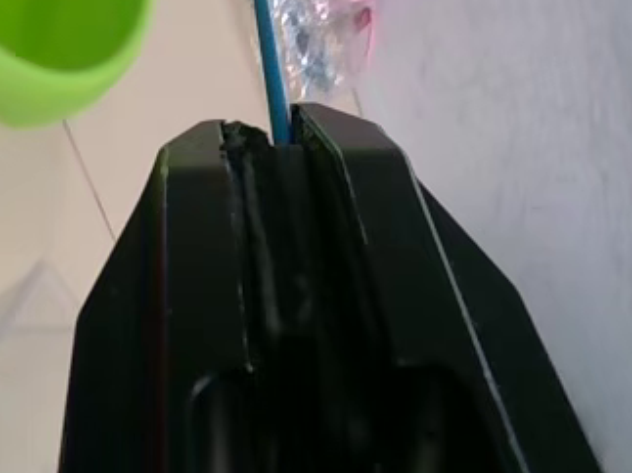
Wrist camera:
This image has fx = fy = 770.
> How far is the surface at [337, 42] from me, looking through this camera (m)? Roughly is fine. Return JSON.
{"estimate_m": 0.60}
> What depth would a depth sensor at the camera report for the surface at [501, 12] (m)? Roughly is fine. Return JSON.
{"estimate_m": 0.69}
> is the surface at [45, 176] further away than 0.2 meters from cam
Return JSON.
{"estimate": true}
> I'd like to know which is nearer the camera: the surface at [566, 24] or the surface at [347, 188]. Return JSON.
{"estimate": "surface at [347, 188]"}
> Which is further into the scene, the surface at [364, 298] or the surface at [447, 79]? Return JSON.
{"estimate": "surface at [447, 79]"}
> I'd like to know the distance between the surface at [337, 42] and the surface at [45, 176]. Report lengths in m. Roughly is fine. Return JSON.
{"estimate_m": 0.35}
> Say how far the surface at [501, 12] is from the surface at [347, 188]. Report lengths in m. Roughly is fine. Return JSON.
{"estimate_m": 0.67}
